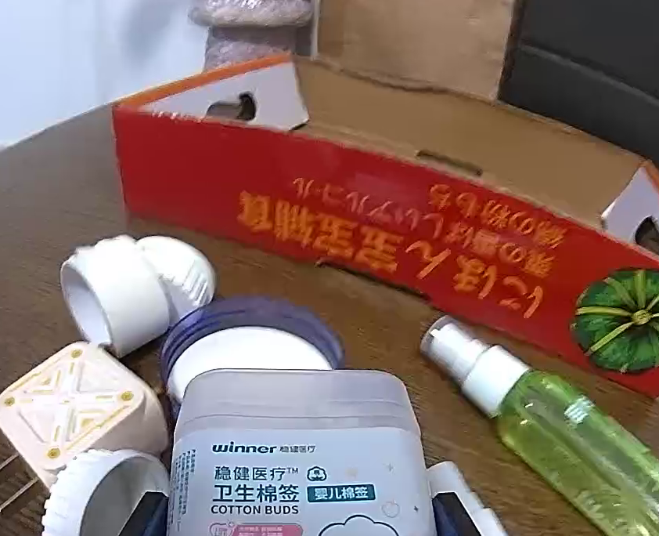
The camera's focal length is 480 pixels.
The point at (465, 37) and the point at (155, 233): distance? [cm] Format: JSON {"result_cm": 34.6}
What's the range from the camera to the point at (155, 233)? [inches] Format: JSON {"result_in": 10.3}
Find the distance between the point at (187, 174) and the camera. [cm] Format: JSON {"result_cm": 24.6}
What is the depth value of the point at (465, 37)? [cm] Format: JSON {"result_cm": 41.7}
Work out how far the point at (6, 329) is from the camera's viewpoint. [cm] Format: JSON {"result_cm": 18.6}
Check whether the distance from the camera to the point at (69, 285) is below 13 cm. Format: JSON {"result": false}
